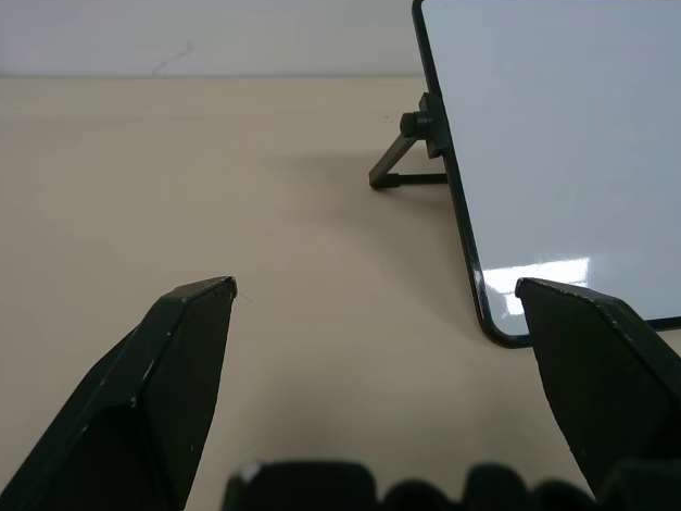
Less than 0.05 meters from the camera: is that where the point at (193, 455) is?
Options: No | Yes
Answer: No
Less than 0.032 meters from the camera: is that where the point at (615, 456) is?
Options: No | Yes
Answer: No
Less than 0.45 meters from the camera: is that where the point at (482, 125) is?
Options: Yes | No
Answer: Yes
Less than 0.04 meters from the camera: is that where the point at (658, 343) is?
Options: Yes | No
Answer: No
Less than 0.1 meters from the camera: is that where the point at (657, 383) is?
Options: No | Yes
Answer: Yes
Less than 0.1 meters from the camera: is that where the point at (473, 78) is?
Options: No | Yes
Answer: No
